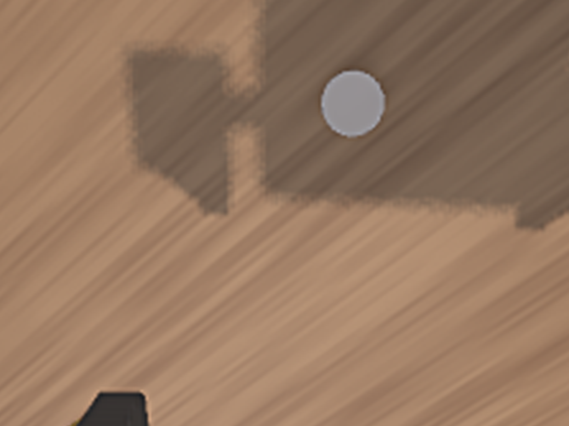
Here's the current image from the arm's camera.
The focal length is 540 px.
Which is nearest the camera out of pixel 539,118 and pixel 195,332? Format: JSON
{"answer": "pixel 539,118"}

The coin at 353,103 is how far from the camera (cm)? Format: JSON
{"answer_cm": 17.0}

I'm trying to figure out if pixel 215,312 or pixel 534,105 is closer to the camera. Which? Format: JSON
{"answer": "pixel 534,105"}

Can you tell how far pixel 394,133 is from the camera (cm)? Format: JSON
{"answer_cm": 17.2}

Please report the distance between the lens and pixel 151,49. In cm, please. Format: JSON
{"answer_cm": 17.8}

